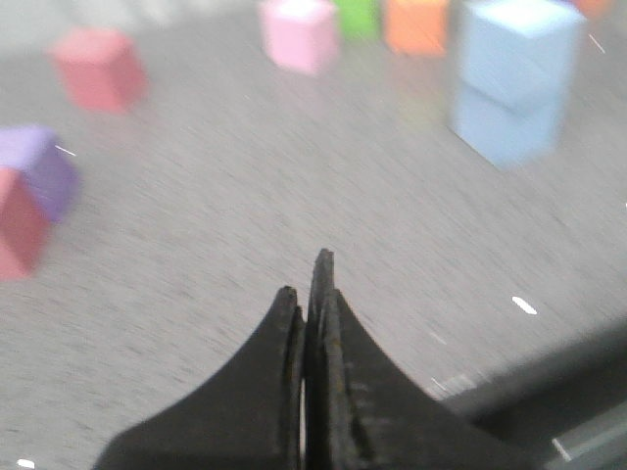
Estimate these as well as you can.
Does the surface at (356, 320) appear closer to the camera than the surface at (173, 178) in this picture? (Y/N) Y.
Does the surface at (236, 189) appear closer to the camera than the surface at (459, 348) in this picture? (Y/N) N.
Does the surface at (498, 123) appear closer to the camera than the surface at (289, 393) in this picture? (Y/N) N.
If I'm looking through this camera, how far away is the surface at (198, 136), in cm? 49.6 cm.
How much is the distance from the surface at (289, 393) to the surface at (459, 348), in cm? 25.0 cm.
